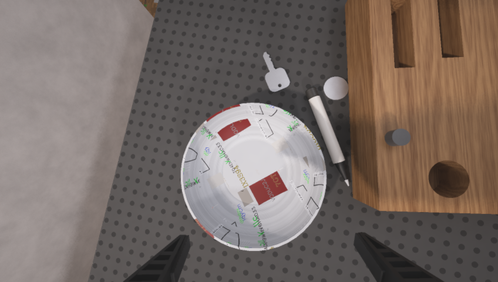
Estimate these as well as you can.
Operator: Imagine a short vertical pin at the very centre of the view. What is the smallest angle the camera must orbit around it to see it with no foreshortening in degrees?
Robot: 82
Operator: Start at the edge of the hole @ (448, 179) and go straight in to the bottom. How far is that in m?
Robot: 0.026
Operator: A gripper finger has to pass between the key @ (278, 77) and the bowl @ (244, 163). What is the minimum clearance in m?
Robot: 0.036
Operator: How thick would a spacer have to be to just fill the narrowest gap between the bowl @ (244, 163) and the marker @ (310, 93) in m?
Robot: 0.025
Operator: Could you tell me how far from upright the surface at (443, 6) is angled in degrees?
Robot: 0
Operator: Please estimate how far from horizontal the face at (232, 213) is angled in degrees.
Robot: 38
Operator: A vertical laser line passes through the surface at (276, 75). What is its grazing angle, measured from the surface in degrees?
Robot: 90
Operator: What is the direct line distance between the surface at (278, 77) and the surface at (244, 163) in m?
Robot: 0.100
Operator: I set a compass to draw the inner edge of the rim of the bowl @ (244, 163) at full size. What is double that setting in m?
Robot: 0.125
